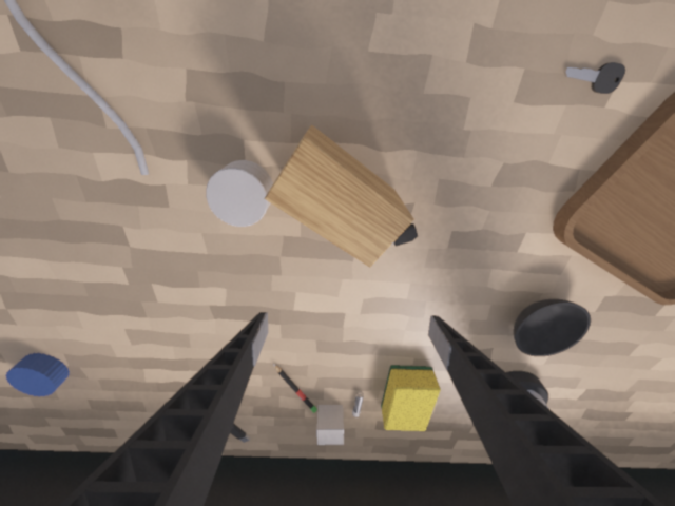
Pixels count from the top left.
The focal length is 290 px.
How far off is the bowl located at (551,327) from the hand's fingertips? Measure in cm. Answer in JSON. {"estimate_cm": 30.4}
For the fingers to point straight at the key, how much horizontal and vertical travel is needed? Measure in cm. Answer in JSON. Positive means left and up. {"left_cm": -19.5, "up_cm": 15.2}
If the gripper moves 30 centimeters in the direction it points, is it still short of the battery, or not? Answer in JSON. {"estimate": false}
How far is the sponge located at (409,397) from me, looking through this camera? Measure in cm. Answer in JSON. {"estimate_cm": 35.5}
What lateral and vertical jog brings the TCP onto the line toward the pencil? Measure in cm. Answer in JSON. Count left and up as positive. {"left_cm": 6.1, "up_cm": -20.0}
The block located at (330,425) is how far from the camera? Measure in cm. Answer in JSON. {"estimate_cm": 38.9}
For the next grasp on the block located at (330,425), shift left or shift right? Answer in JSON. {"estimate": "left"}
